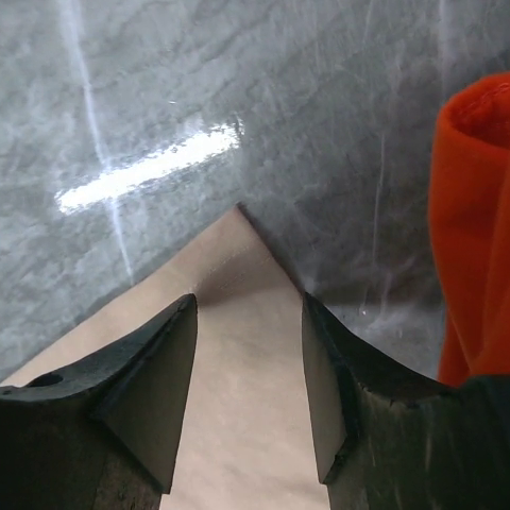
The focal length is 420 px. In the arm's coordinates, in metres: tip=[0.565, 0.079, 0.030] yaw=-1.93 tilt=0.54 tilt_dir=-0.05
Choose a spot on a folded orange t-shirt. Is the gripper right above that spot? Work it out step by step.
Folded orange t-shirt: at (509, 202)
Spot straight below the gripper: (253, 292)
Error right in the image ≈ 0.058 m
Error up in the image ≈ 0.054 m
Image right, in the arm's axes = (cos(yaw), sin(yaw)) = (cos(-1.93), sin(-1.93)) = (-0.352, -0.936)
Image up, in the arm's axes = (-sin(yaw), cos(yaw)) = (0.936, -0.352)
Move = error right · image right + error up · image up = 0.058 · (-0.352, -0.936) + 0.054 · (0.936, -0.352) = (0.030, -0.073) m
New position = tip + move = (0.565, 0.079) + (0.030, -0.073) = (0.595, 0.006) m
Distance to move = √(0.030² + (-0.073)²) = 0.079 m
Lined up (within 0.02 m)? 0.079 ≥ 0.02, so no
